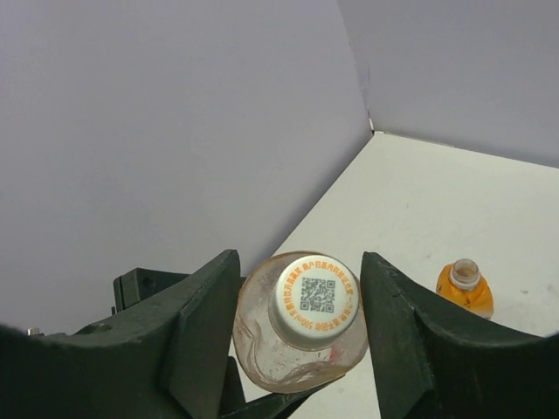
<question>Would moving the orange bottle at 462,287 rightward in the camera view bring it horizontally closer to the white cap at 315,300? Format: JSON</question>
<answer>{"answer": "no"}</answer>
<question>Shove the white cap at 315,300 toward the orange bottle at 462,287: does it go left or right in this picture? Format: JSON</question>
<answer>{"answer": "right"}</answer>
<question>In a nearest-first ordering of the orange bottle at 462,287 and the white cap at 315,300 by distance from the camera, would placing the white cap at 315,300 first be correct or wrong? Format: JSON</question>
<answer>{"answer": "correct"}</answer>
